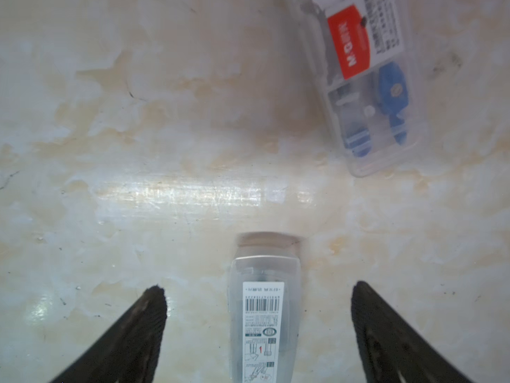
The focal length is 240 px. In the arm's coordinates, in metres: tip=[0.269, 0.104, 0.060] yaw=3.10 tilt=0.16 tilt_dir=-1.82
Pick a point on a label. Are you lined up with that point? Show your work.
Label: at (263, 294)
Spot straight below the gripper: (258, 224)
Gap right in the image ≈ 0.003 m
Gap up in the image ≈ -0.036 m
Image right, in the arm's axes = (cos(yaw), sin(yaw)) = (cos(3.10), sin(3.10)) = (-0.999, 0.042)
Image up, in the arm's axes = (-sin(yaw), cos(yaw)) = (-0.042, -0.999)
Move = gap right × image right + gap up × image up = 0.003 × (-0.999, 0.042) + (-0.036) × (-0.042, -0.999) = (-0.001, 0.036) m
New position = tip + move = (0.269, 0.104) + (-0.001, 0.036) = (0.268, 0.140) m
Length of the move = √((-0.001)² + 0.036²) = 0.036 m
Lined up (within 0.02 m)? 0.036 ≥ 0.02, so no
